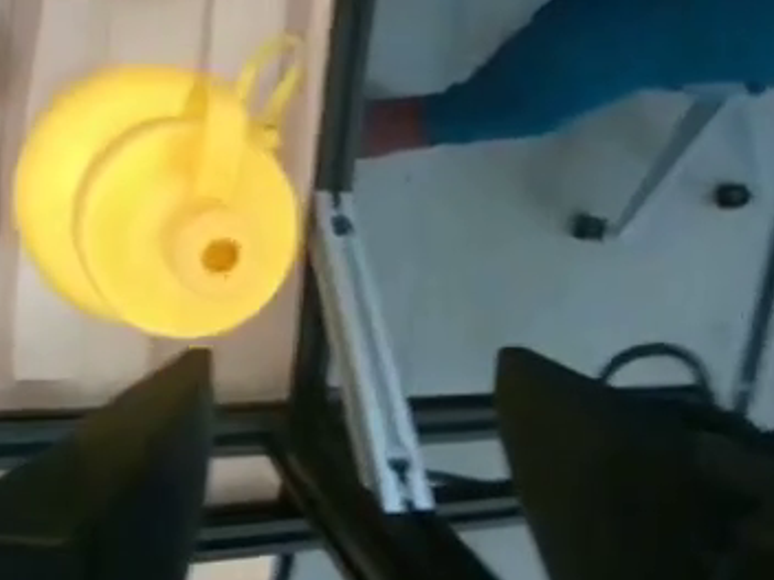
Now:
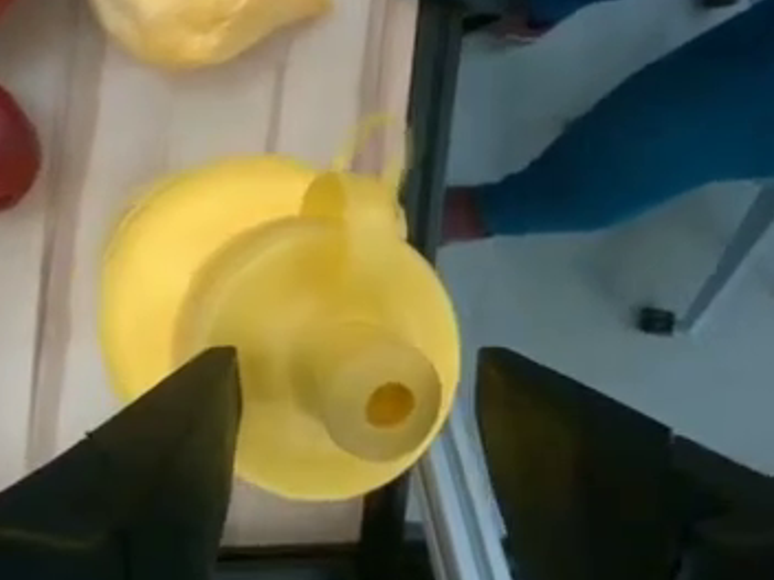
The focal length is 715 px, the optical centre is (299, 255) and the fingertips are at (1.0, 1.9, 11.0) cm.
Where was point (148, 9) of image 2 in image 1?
out of view
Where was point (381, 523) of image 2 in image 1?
[307, 385]
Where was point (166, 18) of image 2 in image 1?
out of view
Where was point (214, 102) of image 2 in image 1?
[151, 2]
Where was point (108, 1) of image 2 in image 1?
out of view
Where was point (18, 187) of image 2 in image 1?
out of view
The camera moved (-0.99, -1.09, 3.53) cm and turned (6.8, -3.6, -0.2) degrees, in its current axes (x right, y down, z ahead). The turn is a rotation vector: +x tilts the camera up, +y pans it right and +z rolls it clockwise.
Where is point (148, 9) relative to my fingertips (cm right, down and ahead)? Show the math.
Match in image 1: out of view, so can't triangulate
Depth by eye ~ 23.6 cm
Right of the camera = (x - centre x) * depth / focal length = (148 - 299) * 23.6 / 715 = -5.0 cm
Down from the camera = (y - centre y) * depth / focal length = (9 - 255) * 23.6 / 715 = -8.1 cm
From the fingertips = (right, down, depth) - fingertips = (-5.0, -8.1, 23.6) - (1.0, 1.9, 11.0) = (-6.0, -10.0, 12.6) cm
Between the fingers? no
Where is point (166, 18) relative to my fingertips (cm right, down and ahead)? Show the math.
Match in image 1: out of view, so can't triangulate
Depth by eye ~ 23.8 cm
Right of the camera = (x - centre x) * depth / focal length = (166 - 299) * 23.8 / 715 = -4.4 cm
Down from the camera = (y - centre y) * depth / focal length = (18 - 255) * 23.8 / 715 = -7.9 cm
From the fingertips = (right, down, depth) - fingertips = (-4.4, -7.9, 23.8) - (1.0, 1.9, 11.0) = (-5.4, -9.8, 12.8) cm
Between the fingers? no
